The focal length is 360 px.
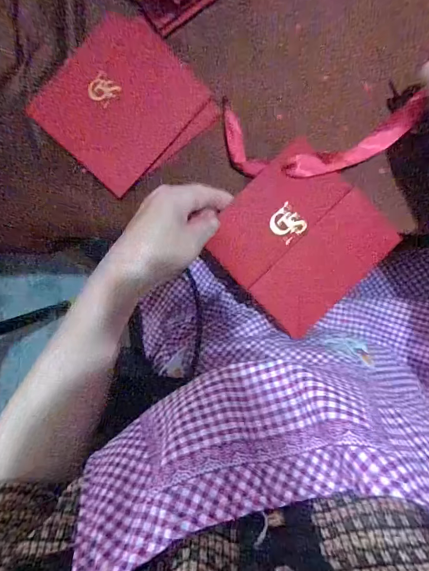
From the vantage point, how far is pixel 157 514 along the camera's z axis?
174mm

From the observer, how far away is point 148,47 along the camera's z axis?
0.373m

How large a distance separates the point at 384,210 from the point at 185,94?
23.0 cm

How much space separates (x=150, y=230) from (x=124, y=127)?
159mm

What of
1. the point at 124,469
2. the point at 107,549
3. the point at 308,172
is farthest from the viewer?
the point at 308,172

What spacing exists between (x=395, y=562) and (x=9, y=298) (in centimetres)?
72.6

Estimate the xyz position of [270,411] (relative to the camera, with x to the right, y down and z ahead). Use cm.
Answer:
(3.5, 7.9, 22.8)

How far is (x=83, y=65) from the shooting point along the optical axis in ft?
1.244

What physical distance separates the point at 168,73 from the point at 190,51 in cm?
3.3

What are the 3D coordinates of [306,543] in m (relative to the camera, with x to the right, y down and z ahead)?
(0.045, 0.126, 0.176)

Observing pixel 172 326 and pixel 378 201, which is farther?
pixel 172 326

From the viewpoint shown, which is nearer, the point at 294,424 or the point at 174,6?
the point at 294,424

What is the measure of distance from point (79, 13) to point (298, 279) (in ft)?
1.210

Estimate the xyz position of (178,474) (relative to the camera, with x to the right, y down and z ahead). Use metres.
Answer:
(-0.019, 0.098, 0.188)

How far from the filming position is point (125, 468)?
0.212m

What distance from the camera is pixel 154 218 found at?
27.6 cm

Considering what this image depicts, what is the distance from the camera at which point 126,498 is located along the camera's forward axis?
0.639 feet

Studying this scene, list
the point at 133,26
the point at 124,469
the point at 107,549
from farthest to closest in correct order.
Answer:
the point at 133,26, the point at 124,469, the point at 107,549

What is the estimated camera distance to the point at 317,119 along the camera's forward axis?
36.0 centimetres

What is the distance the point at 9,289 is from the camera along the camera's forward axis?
27.58 inches

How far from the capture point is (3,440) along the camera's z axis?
10.82 inches

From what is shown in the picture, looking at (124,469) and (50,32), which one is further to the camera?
(50,32)

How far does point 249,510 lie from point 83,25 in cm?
47.0
